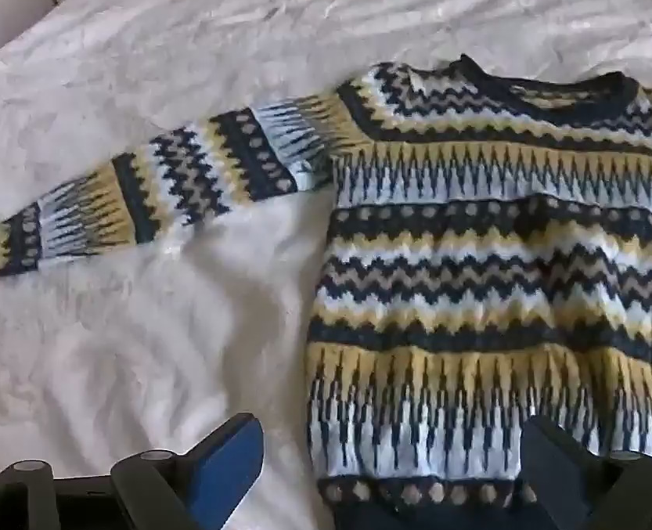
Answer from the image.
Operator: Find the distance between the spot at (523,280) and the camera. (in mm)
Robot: About 387 millimeters from the camera.
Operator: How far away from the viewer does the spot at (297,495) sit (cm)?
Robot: The camera is 32.1 centimeters from the spot at (297,495).
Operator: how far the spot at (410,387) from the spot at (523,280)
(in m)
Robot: Roughly 0.116 meters in a straight line.
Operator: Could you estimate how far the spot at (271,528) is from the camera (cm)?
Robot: It's 31.2 centimeters away.
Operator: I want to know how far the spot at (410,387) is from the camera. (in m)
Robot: Looks like 0.342 meters.
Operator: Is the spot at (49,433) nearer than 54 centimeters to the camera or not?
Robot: Yep
